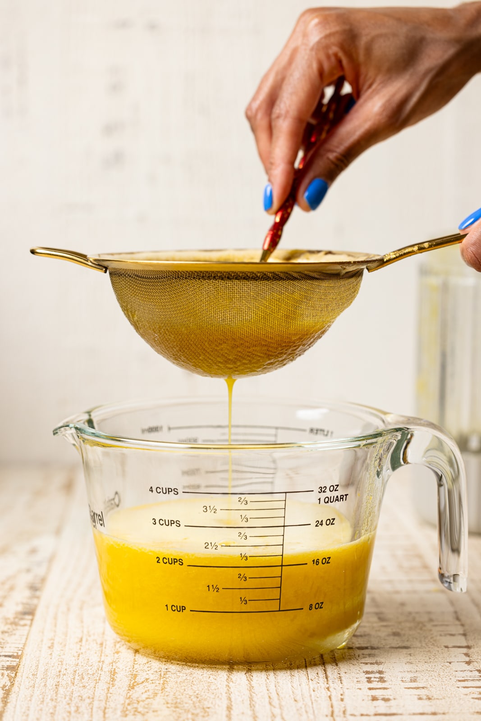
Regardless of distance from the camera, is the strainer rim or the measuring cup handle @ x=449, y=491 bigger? The strainer rim.
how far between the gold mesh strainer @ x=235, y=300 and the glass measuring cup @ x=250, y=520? Around 4.0 inches.
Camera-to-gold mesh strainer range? Around 23.1 inches.
